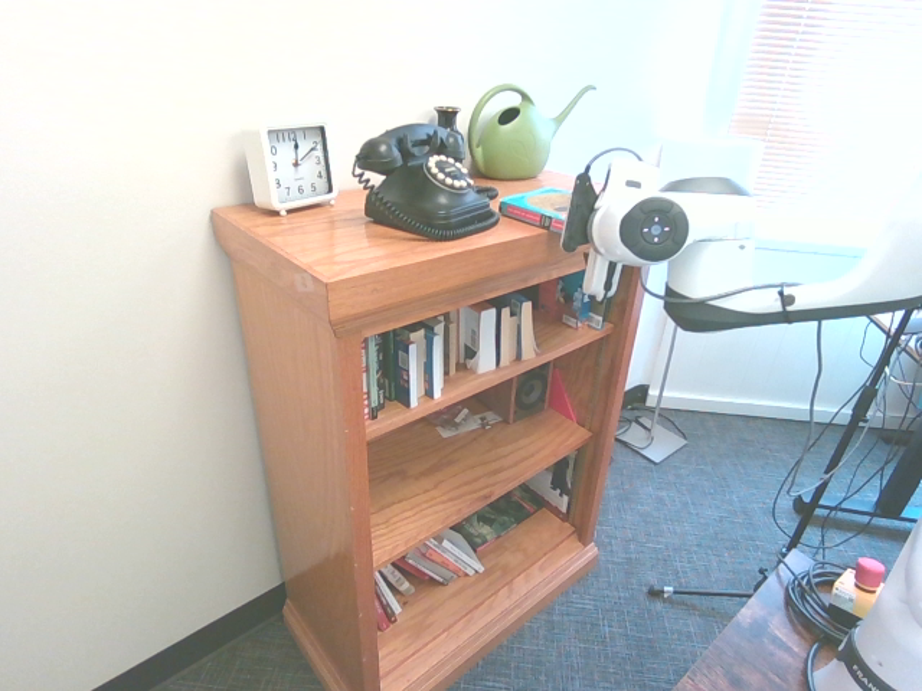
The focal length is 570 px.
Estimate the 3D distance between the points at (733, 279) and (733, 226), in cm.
6.0
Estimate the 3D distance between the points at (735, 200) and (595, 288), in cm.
22.2
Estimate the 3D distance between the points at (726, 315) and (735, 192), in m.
0.139
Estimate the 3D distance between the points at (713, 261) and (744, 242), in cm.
4.0
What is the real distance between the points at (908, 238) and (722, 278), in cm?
17.1
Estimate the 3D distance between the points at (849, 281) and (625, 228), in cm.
22.8
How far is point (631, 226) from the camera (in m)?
0.621
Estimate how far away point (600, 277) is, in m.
0.801
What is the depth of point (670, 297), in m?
0.695
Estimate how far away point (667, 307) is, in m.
0.700
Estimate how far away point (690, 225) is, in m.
0.612
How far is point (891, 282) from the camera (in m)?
0.550
